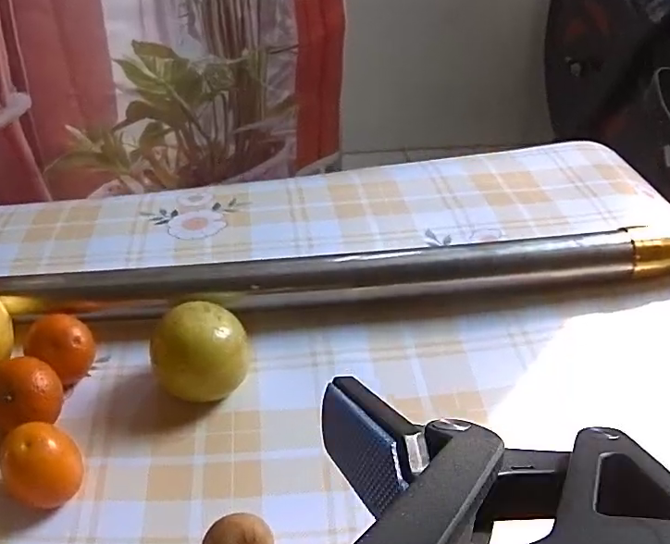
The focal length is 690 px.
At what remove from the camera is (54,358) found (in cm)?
31.2

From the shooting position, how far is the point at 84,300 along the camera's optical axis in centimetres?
34.9

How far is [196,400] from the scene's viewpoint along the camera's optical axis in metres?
0.311

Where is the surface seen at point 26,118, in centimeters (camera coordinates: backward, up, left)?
(-74.9, 18.3, 36.2)

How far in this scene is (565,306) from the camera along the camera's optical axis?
0.378 metres

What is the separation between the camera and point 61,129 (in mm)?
793

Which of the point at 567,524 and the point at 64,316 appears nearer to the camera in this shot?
the point at 567,524

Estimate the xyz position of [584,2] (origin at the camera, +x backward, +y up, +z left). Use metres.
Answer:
(-1.149, 0.472, -0.483)

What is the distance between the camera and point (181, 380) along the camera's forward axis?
1.001ft

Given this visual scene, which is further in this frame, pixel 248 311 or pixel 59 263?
pixel 59 263

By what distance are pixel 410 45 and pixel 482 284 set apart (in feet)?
3.675

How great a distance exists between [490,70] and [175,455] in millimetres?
1318

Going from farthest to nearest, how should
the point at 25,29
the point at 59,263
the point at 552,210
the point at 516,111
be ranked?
the point at 516,111 > the point at 25,29 > the point at 552,210 > the point at 59,263

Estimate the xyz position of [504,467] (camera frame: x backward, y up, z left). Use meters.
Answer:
(-0.095, -0.028, -0.025)

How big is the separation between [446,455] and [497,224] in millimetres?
372

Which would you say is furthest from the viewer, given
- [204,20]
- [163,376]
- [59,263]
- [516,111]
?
[516,111]

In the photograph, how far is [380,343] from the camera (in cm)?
35.7

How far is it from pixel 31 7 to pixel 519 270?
2.026 ft

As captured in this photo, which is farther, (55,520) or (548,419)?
(548,419)

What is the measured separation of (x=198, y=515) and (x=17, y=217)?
294 mm

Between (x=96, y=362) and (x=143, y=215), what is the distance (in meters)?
0.150

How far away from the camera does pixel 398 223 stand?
0.451 metres

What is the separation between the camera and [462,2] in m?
1.352
